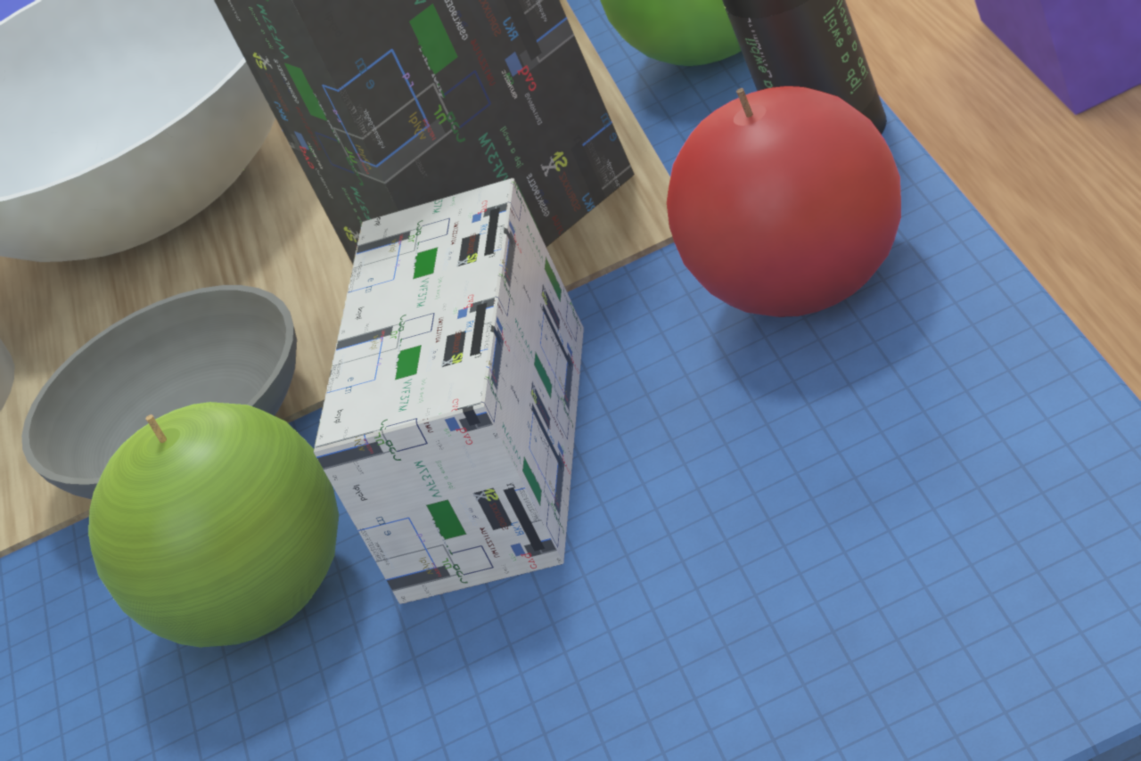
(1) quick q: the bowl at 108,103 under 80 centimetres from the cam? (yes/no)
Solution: No.
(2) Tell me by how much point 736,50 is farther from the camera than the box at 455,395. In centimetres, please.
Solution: 22.5 centimetres.
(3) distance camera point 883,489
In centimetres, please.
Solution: 79.0 centimetres.
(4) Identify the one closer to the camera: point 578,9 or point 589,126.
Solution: Point 589,126.
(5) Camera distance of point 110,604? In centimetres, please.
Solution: 89.6 centimetres.
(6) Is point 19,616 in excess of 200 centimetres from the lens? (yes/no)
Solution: No.
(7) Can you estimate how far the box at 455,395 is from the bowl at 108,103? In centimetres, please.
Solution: 44.0 centimetres.
